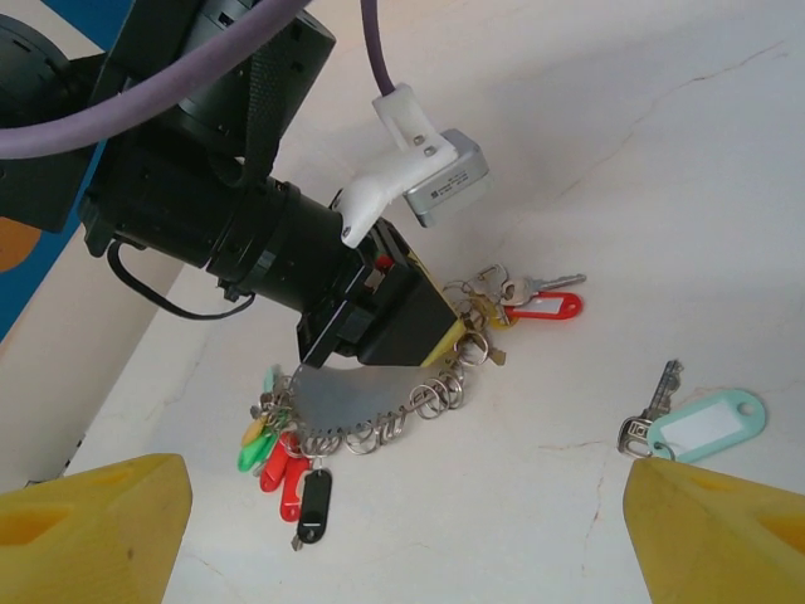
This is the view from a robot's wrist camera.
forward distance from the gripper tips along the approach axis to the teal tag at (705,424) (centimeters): 10
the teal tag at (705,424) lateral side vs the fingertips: right
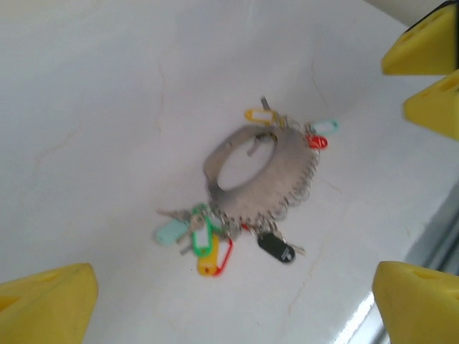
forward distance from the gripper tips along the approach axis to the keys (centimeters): 19
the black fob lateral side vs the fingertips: right
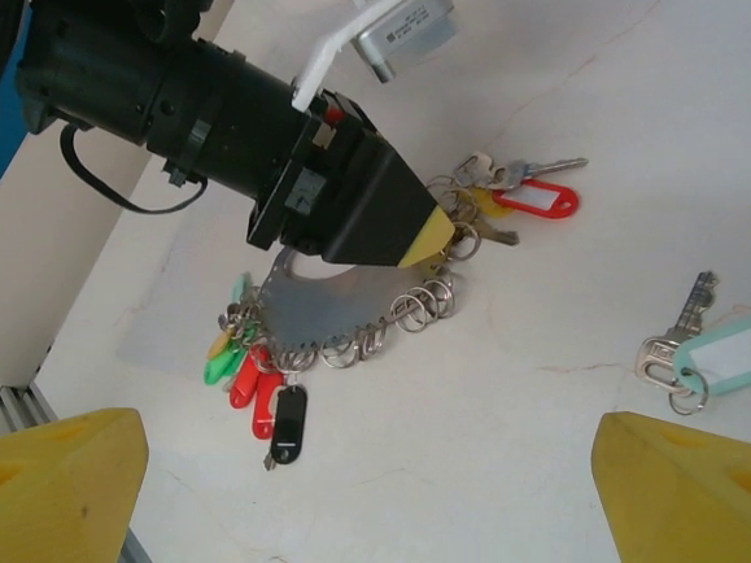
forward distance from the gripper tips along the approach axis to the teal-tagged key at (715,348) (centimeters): 9
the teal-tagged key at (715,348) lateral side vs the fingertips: right
